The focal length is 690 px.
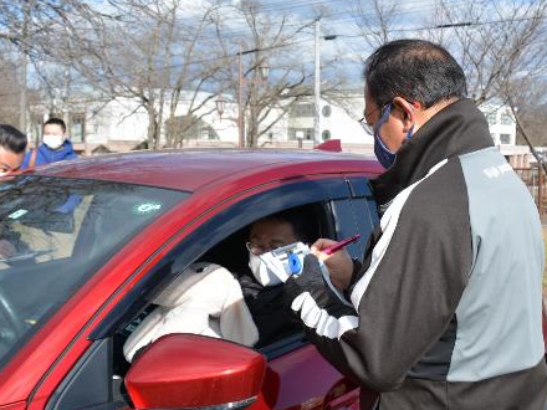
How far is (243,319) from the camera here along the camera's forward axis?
2.20 m

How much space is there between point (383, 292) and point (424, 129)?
1.47 feet

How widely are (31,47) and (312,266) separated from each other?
301 inches

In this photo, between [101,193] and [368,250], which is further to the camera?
[101,193]

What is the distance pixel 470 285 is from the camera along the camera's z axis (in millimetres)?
1680

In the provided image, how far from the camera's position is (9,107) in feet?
125

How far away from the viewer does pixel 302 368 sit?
2143mm

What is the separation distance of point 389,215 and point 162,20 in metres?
8.57

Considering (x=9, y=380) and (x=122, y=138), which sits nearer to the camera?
(x=9, y=380)

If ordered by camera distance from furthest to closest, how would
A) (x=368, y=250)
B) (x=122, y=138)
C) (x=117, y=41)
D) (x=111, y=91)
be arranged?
1. (x=122, y=138)
2. (x=111, y=91)
3. (x=117, y=41)
4. (x=368, y=250)

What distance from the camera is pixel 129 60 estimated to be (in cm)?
1015

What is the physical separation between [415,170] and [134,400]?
2.96ft

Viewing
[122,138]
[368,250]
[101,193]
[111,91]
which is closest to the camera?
[368,250]

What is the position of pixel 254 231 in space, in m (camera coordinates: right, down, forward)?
(-0.07, 0.09, 2.38)

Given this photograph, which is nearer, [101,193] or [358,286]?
[358,286]

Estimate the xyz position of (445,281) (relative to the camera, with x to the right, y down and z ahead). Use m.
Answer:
(0.40, 0.18, 1.63)

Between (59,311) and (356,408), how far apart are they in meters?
1.03

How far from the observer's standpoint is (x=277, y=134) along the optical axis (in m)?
52.8

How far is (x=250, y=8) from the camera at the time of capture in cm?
3261

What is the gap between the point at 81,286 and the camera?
5.83 feet

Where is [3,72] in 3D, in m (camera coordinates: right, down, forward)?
(-3.95, -1.94, 10.17)

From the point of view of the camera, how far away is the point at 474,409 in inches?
67.4

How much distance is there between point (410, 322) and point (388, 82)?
65 centimetres
